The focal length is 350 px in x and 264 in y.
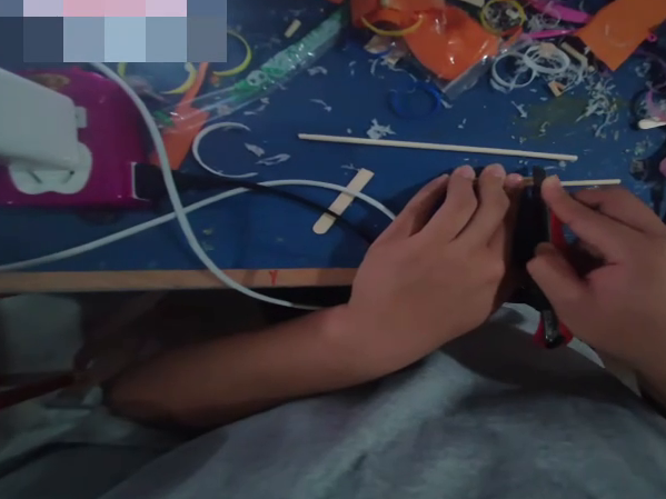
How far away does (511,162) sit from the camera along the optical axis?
0.727 ft

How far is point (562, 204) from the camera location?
0.596 feet

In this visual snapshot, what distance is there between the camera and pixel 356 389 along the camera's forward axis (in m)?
0.232

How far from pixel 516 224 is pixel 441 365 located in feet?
0.469

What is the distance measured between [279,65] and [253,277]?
0.184 meters

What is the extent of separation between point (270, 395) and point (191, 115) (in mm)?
238

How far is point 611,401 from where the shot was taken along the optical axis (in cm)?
19.7

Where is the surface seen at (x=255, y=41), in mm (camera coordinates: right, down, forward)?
(-47, -179, 241)

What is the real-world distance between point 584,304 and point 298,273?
17.8 centimetres

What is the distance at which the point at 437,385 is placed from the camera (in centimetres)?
22.7

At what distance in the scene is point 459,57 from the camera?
0.213 metres

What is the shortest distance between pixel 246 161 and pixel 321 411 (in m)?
0.208

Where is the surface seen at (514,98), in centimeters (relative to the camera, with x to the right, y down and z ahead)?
(12.7, -14.3, 22.1)

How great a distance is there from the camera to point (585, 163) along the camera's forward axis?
215mm

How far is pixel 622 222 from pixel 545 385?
6.53 inches

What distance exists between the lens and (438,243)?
193 mm

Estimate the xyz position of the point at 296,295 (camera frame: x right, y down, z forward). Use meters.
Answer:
(-0.022, 0.042, 0.263)

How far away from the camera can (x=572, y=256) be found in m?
0.187
